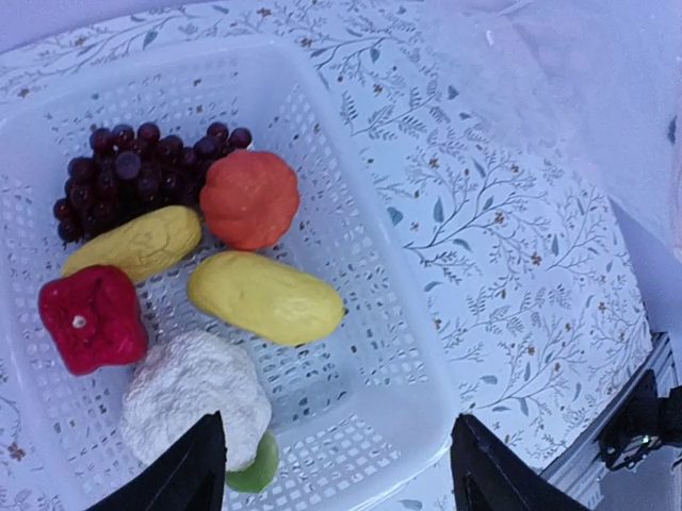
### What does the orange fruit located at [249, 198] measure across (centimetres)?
8cm.

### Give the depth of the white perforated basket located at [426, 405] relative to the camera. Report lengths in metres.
0.23m.

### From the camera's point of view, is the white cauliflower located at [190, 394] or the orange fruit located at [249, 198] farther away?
The orange fruit.

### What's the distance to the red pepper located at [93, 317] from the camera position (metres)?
0.19m.

